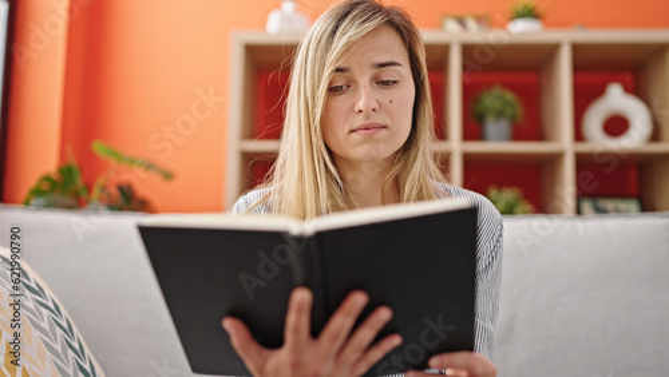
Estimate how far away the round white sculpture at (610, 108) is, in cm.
235.2
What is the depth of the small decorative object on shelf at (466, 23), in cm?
253.2
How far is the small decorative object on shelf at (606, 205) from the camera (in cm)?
243.0
